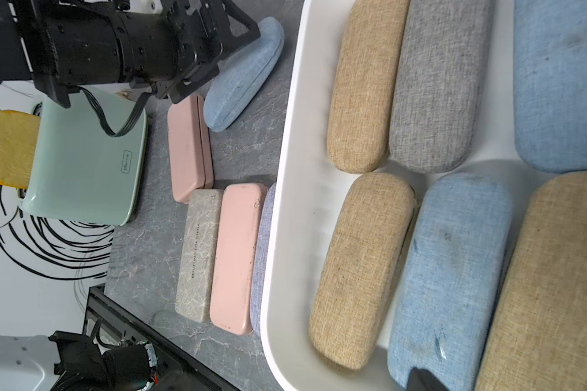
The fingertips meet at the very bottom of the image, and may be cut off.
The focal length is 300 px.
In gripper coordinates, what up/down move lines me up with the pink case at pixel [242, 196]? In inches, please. The TCP, moving up or down in the gripper's frame to center on the pink case at pixel [242, 196], needs to go 1.9 inches down.
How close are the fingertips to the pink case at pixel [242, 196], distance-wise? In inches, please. The pink case at pixel [242, 196] is 10.8 inches away.
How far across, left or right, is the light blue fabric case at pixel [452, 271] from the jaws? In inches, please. That's 4.0 inches right.
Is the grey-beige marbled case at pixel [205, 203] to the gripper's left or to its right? Hmm, left.
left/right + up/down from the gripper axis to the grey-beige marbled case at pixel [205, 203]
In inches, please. The sideways and vertical offset from the gripper's axis to the grey-beige marbled case at pixel [205, 203] is 4.9 inches left and 2.8 inches down.
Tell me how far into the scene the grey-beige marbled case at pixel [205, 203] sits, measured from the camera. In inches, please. 15.4 inches or so.
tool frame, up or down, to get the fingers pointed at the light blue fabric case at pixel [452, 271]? In the end effector's frame, pointing straight at the light blue fabric case at pixel [452, 271] requires the gripper to move down.
